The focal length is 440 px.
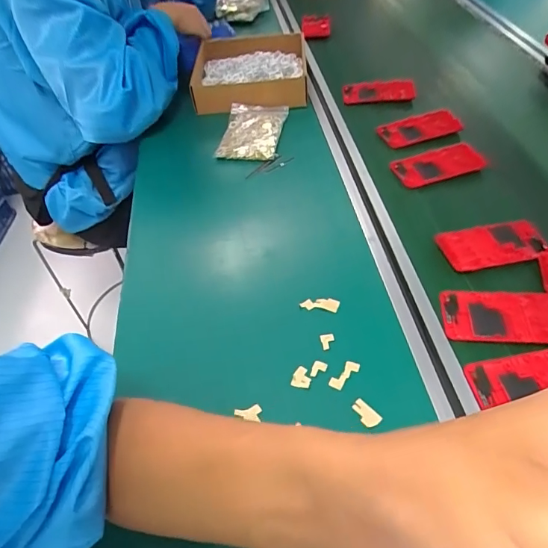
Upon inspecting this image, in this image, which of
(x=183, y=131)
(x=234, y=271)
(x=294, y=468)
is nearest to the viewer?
(x=294, y=468)

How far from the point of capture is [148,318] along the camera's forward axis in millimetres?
1133

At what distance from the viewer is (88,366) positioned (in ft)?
0.987

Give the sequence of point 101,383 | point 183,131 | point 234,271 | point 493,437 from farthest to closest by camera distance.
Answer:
point 234,271 → point 183,131 → point 101,383 → point 493,437

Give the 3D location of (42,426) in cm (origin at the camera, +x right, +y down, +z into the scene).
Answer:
(-13.5, 8.9, 26.0)

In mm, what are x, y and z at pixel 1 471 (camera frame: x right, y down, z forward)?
(-149, 108, 244)

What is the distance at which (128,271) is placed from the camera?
3.514 ft

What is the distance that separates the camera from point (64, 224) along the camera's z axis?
0.921 m

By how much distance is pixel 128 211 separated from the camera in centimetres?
91.2

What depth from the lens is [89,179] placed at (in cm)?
85.8

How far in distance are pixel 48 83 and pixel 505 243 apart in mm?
716

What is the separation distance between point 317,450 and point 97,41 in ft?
2.319

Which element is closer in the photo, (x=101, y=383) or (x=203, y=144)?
(x=101, y=383)

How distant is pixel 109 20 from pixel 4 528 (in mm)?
698

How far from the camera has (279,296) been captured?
3.332 ft

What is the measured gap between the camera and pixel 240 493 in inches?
8.47

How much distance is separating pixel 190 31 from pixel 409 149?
51.2 cm

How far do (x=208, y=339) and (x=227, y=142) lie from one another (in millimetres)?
566

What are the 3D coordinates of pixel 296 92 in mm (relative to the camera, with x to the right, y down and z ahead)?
(39, -318, 777)

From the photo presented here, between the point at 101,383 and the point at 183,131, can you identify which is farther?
the point at 183,131

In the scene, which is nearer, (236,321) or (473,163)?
(473,163)

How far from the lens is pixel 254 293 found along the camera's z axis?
1037 millimetres

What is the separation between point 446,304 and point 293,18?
1405 mm
